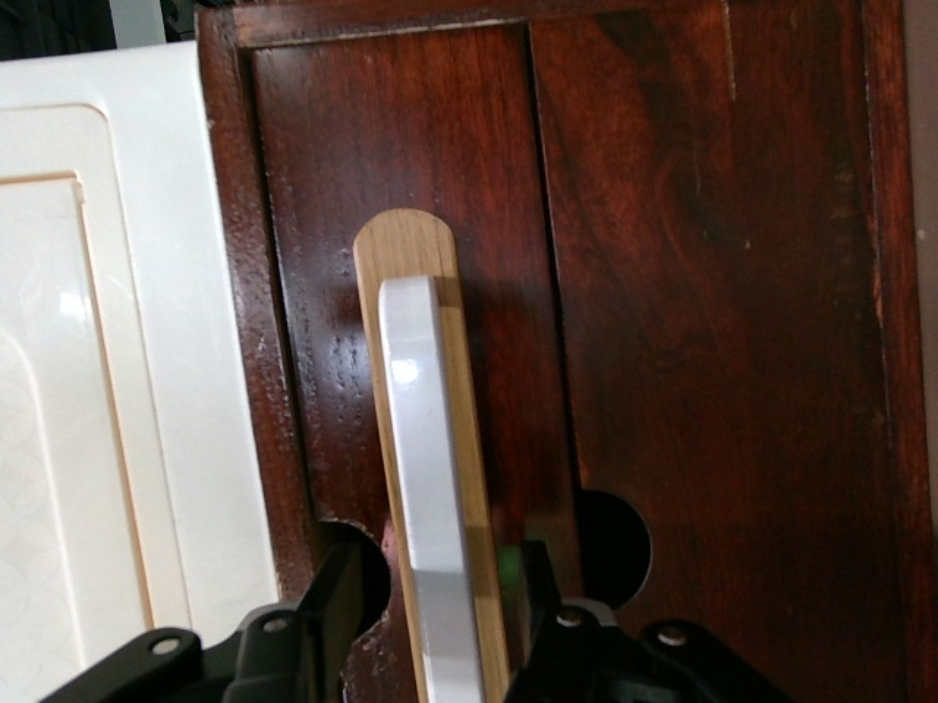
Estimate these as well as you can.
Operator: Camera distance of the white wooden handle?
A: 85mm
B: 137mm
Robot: B
